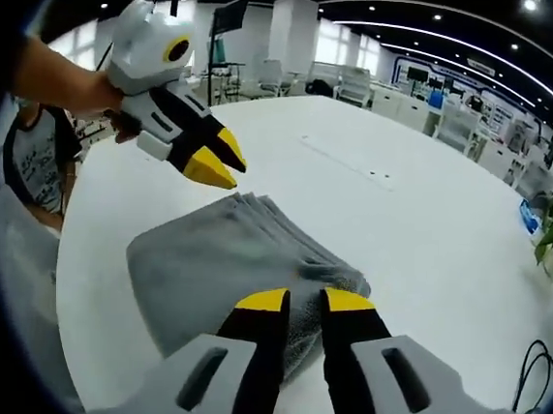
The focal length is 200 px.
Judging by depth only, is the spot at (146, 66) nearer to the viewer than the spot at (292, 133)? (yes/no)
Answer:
Yes.
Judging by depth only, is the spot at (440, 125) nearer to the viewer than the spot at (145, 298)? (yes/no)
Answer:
No.
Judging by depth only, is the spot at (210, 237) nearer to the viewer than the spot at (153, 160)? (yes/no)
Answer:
Yes.
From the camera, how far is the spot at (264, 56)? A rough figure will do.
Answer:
162 inches.
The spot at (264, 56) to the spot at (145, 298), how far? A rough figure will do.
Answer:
217 inches.
